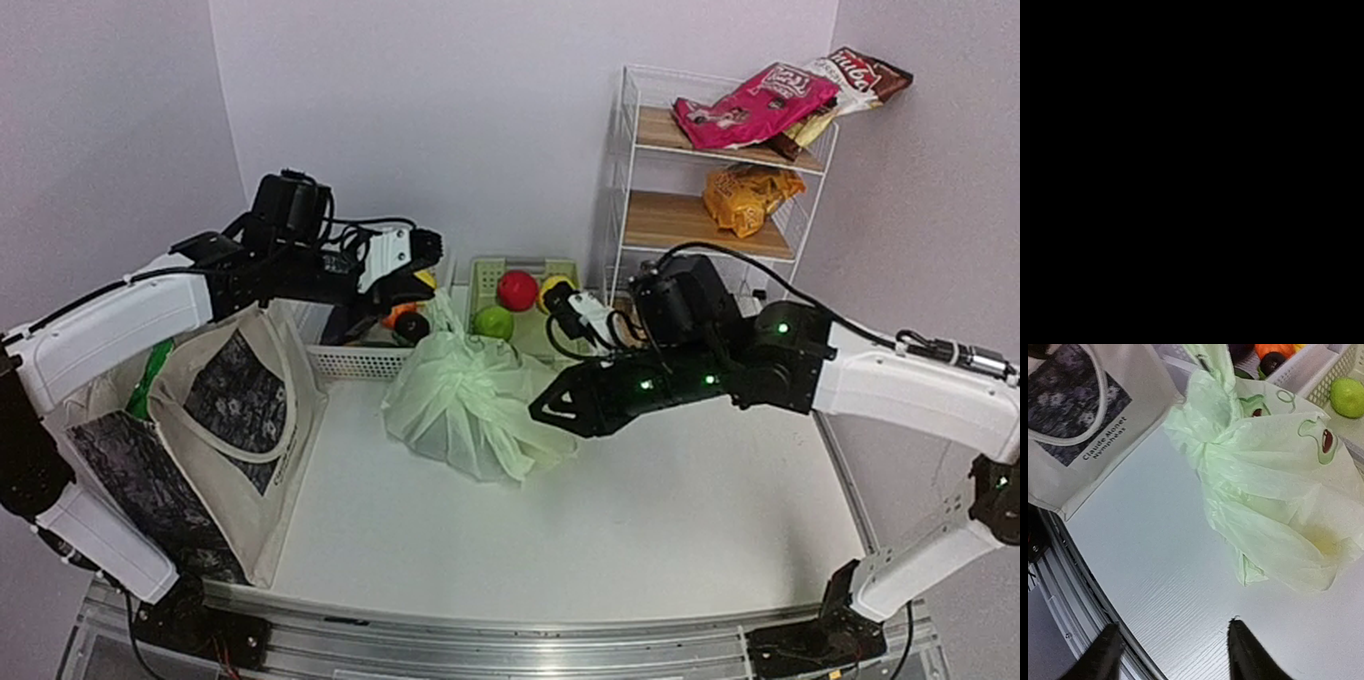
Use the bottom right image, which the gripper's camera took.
Query: How much do the fingers need to go left or right to get in line with the bag located at (1278, 484)?
Result: Right by 7.8 centimetres
Query: What's the depth of the bag located at (1278, 484) in this frame?
Result: 16.5 centimetres
Query: How far do you have to raise or lower the gripper, in its own frame, to point straight at the bag located at (1278, 484)?
Result: Up by 3.3 centimetres
